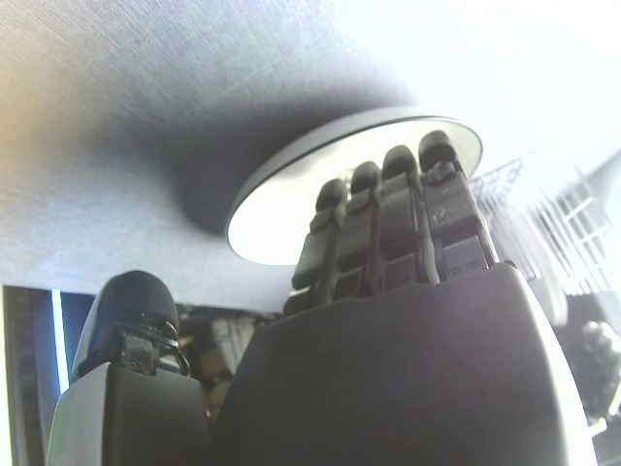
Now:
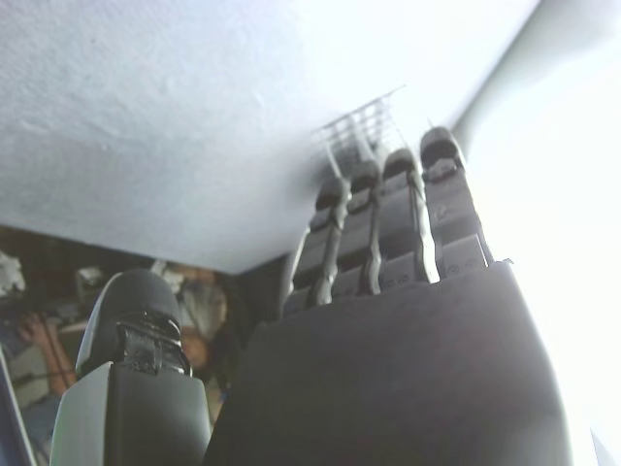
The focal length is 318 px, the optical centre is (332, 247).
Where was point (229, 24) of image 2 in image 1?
[377, 90]
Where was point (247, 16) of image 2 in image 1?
[401, 77]
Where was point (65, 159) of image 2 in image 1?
[181, 239]
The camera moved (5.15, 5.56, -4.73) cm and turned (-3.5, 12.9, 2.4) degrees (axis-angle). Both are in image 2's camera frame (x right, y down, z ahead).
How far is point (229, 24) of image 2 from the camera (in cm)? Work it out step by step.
In image 1: (377, 90)
Lens distortion: small
Without the rotation = (377, 90) rotated by (3.5, -12.9, -2.4) degrees = (298, 65)
Shift in x = 298 - 229 = 69 px
Pixels from centre = 298 - 332 = -34 px
Depth = (focal length × move right - pixels from centre × move ahead) / shift = (318 × 5.15 - (-34) × (-4.73)) / 69 = (1637.7 - 160.82) / 69 = 1476.88 / 69 = 21.4 cm
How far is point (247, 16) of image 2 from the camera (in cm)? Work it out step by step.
In image 1: (401, 77)
Lens distortion: small
Without the rotation = (401, 77) rotated by (3.5, -12.9, -2.4) degrees = (322, 54)
Shift in x = 322 - 247 = 75 px
Pixels from centre = 322 - 332 = -10 px
Depth = (focal length × move right - pixels from centre × move ahead) / shift = (318 × 5.15 - (-10) × (-4.73)) / 75 = (1637.7 - 47.3) / 75 = 1590.4 / 75 = 21.2 cm
